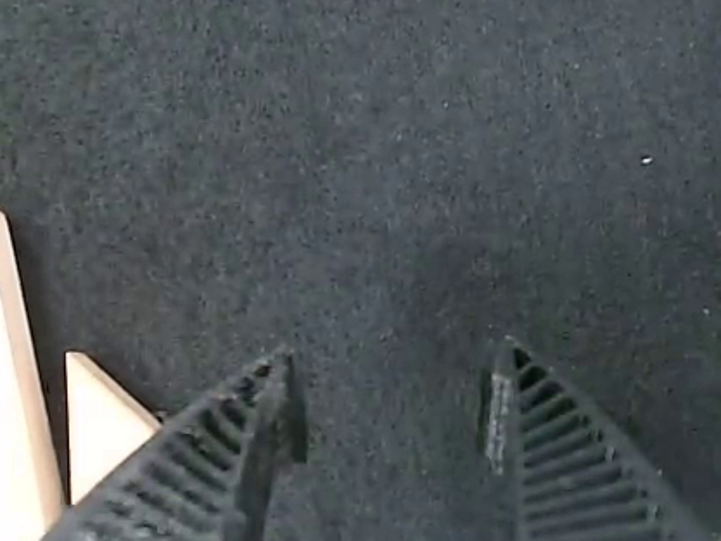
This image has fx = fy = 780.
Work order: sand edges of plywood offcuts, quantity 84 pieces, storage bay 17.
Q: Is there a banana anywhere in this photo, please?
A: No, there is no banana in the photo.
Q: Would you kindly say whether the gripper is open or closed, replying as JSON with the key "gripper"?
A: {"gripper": "open"}
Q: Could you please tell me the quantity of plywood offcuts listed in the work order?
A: The work order lists 84 pieces.
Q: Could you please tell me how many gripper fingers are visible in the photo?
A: Two fingers
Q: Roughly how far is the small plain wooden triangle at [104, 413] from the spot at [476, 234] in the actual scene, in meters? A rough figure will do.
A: 0.08 metres
